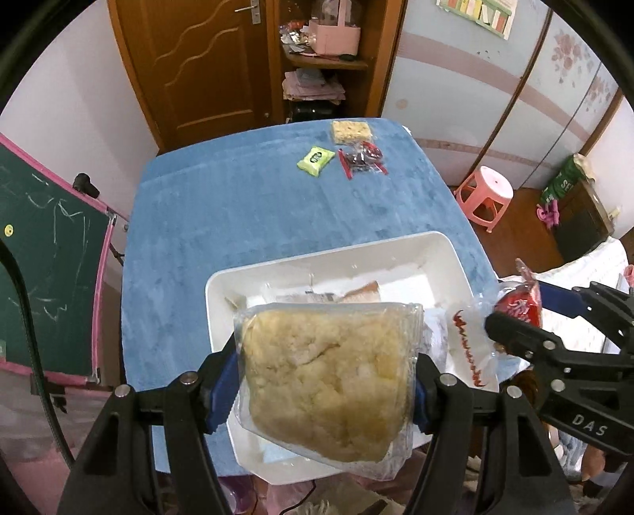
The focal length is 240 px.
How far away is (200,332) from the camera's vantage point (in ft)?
1.017

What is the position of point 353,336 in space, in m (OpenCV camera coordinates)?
(0.013, 0.024, 0.082)

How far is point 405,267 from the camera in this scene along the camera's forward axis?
0.357 meters

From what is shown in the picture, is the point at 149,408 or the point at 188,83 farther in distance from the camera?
the point at 188,83

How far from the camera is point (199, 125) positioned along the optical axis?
128.6 cm

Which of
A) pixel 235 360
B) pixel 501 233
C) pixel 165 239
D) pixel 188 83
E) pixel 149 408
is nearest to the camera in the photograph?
pixel 149 408

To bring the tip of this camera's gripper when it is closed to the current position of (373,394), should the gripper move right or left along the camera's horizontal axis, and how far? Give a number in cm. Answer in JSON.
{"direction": "right", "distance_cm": 2.0}

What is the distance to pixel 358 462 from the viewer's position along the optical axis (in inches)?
2.80

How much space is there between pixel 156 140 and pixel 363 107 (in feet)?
4.555

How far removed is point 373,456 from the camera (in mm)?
69

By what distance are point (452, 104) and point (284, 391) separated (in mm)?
1226

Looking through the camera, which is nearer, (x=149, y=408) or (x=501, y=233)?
(x=149, y=408)

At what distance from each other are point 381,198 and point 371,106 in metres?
0.645

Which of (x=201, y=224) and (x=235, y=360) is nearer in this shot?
(x=235, y=360)

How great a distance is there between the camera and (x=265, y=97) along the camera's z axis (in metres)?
1.232

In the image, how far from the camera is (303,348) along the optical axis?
8.4 cm

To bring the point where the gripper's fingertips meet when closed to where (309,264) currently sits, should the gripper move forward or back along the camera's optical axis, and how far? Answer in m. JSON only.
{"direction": "forward", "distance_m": 0.159}

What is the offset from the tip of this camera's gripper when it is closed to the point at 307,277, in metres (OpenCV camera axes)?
(-0.009, -0.023, 0.183)

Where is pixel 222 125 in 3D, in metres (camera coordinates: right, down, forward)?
(-0.620, -0.955, 1.337)

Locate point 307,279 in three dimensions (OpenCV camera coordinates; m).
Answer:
(-0.010, 0.014, 0.318)

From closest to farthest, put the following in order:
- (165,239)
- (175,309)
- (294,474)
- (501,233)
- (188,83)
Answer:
(294,474)
(175,309)
(165,239)
(188,83)
(501,233)

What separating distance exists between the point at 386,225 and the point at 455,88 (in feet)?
2.953

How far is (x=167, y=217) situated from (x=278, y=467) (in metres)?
0.437

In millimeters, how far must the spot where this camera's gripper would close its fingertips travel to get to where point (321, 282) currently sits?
207

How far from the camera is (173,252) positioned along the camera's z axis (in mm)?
358

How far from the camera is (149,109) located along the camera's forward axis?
103.5cm

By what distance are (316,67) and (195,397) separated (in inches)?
39.13
